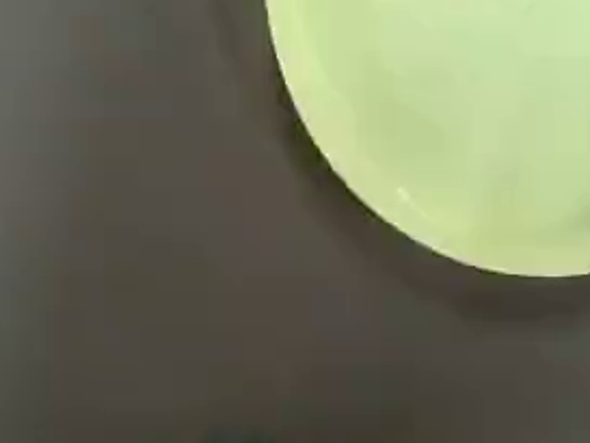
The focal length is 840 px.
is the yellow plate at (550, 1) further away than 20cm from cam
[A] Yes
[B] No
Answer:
A
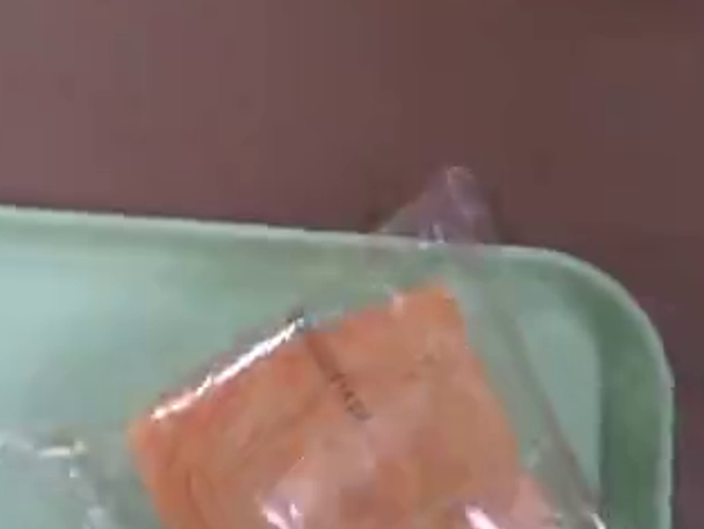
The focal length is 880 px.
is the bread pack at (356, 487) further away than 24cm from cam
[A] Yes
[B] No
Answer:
B
